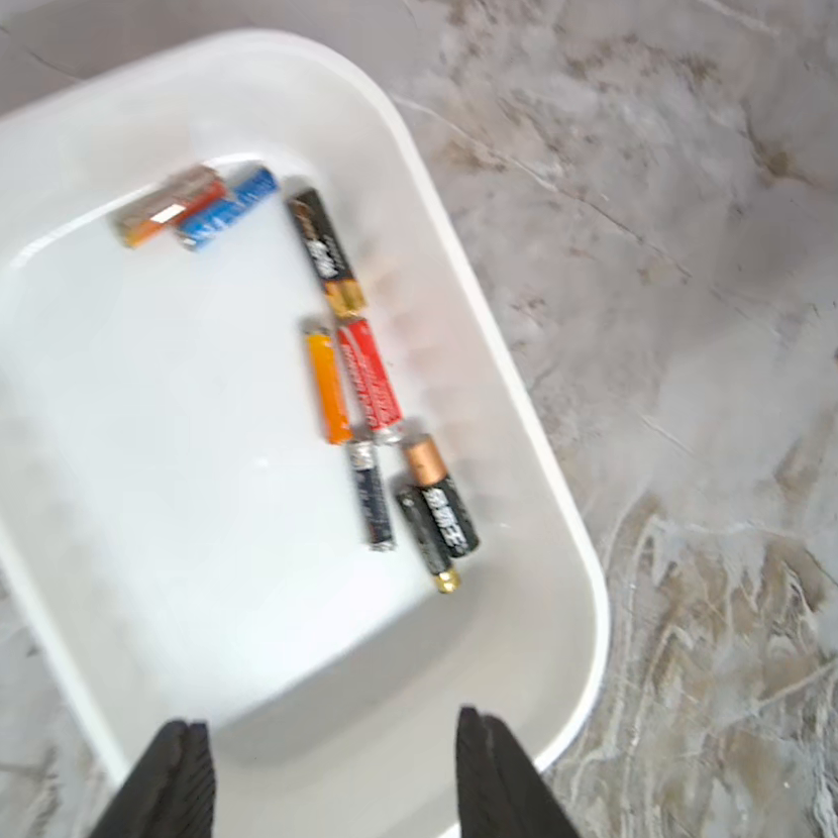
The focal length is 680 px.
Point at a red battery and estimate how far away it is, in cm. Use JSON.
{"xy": [352, 336], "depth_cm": 27.5}
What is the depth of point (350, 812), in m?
0.242
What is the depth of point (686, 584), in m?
0.322
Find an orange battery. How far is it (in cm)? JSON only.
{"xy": [339, 433], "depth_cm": 27.4}
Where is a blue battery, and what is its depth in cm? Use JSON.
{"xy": [244, 194], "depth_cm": 26.5}
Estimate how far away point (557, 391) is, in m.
0.308
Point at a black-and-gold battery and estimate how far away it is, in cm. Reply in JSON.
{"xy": [446, 509], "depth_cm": 28.0}
